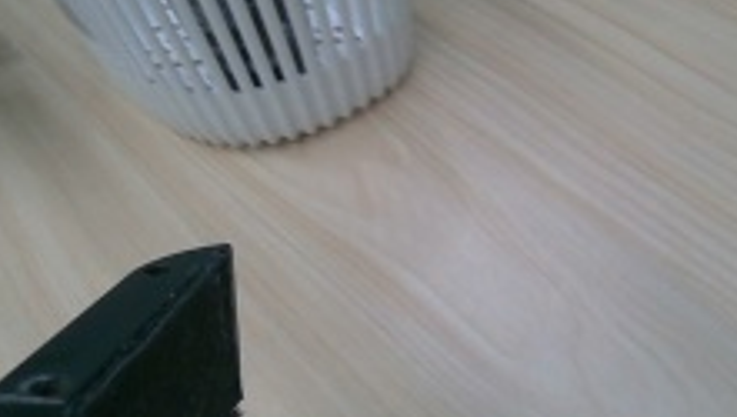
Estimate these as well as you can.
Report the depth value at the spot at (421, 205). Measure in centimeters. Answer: ~25.3cm.
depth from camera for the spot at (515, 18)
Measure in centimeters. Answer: ~30.7cm.
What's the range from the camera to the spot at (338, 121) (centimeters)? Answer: ~28.7cm.
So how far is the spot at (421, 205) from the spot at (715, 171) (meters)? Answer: ~0.102m.
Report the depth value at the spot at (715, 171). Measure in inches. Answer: ~9.3in.
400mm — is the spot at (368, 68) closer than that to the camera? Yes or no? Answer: Yes.
